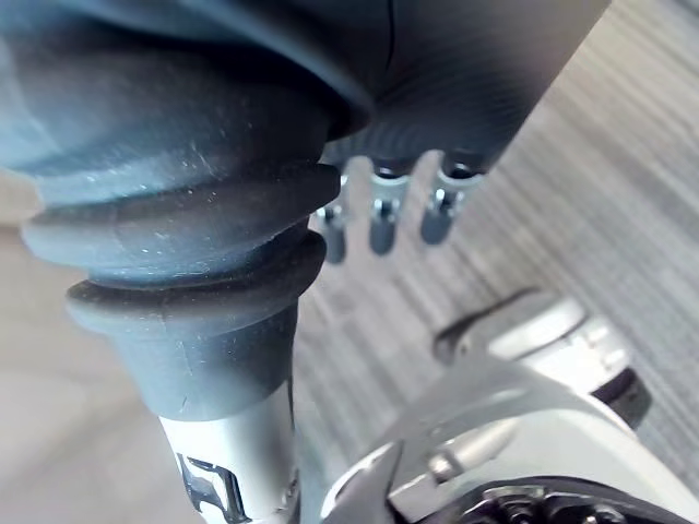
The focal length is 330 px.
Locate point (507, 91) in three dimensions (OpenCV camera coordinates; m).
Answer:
(0.040, -0.045, 0.081)

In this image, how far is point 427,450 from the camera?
0.158 metres

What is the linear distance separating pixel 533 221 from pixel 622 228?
0.393 ft

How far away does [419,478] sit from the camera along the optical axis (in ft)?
0.485

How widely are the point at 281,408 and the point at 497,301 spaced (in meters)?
0.518

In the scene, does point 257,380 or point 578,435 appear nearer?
point 257,380

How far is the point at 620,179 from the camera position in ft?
1.681

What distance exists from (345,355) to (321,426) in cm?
13.4

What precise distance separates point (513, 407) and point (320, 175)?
155 mm

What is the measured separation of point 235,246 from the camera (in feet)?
0.203

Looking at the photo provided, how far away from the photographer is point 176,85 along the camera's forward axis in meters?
0.049

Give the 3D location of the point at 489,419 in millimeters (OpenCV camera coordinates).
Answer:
(72, 69, 161)

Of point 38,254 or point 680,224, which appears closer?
point 38,254

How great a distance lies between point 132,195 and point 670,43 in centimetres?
81.3

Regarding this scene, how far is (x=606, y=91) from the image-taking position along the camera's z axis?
537 mm

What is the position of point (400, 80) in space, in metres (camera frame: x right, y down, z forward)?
(0.013, -0.043, 0.073)

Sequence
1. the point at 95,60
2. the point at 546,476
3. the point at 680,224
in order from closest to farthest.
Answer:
1. the point at 95,60
2. the point at 546,476
3. the point at 680,224

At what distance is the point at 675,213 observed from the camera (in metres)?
0.484

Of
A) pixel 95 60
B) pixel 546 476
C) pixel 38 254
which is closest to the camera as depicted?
pixel 95 60

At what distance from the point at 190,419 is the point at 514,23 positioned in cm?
11.6

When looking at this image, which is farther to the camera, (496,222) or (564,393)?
(496,222)

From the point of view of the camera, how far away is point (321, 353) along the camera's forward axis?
621 mm

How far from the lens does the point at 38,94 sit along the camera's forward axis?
4.7 centimetres
